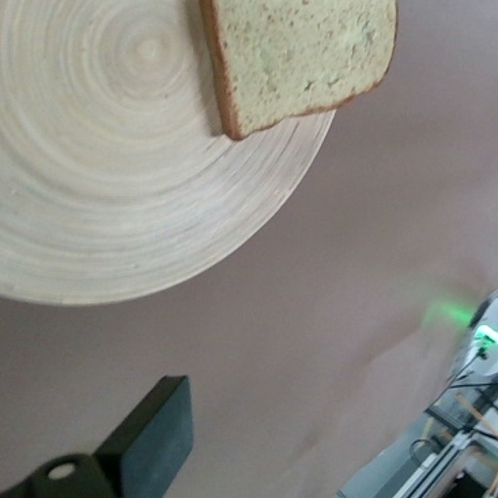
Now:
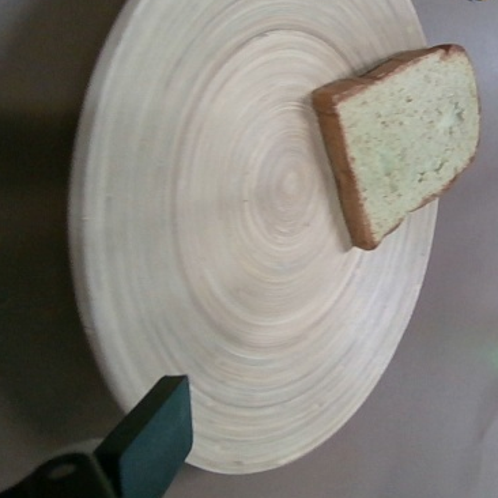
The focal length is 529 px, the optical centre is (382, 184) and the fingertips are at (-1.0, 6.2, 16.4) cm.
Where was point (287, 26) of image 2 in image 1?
out of view
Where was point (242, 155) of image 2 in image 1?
[86, 3]
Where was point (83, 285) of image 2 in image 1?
out of view
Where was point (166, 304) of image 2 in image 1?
out of view
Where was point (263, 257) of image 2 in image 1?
[100, 112]
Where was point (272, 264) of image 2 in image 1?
[111, 122]
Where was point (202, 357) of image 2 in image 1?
out of view
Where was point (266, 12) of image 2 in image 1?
out of view
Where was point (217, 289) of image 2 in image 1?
[28, 124]
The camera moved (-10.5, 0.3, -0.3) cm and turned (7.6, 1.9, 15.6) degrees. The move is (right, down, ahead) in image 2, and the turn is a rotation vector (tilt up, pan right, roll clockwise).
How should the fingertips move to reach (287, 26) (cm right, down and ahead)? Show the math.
In image 1: out of view, so can't triangulate
Depth by eye ≈ 28.7 cm
Right of the camera = (x − centre x) × depth ÷ focal length = (287 − 382) × 28.7 ÷ 529 = -5.2 cm
Down from the camera = (y − centre y) × depth ÷ focal length = (26 − 184) × 28.7 ÷ 529 = -8.6 cm
Offset = (right, down, depth) − fingertips = (-5.2, -8.6, 28.7) − (-1.0, 6.2, 16.4) = (-4.2, -14.8, 12.3) cm
Between the fingers? no
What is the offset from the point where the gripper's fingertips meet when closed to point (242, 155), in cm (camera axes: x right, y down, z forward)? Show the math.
In image 1: (86, 3)
Lens distortion: small
With the camera's turn undone = (86, 3) rotated by (-7.6, -1.9, -15.6) degrees = (42, 162)
Disparity in x = 42 − 242 = -200 px
Pixels from centre = 42 − 382 = -340 px
Depth = (focal length × move right − pixels from centre × move ahead) ÷ disparity = (529 × (-10.5) − (-340) × (-0.3)) ÷ (-200) = (-5554.5 − 102) ÷ (-200) = -5656.5 ÷ (-200) = 28.3 cm
Right of the camera = (x − centre x) × depth ÷ focal length = (242 − 382) × 28.3 ÷ 529 = -7.5 cm
Down from the camera = (y − centre y) × depth ÷ focal length = (155 − 184) × 28.3 ÷ 529 = -1.6 cm
Offset = (right, down, depth) − fingertips = (-7.5, -1.6, 28.3) − (-1.0, 6.2, 16.4) = (-6.5, -7.8, 11.9) cm
Between the fingers? no
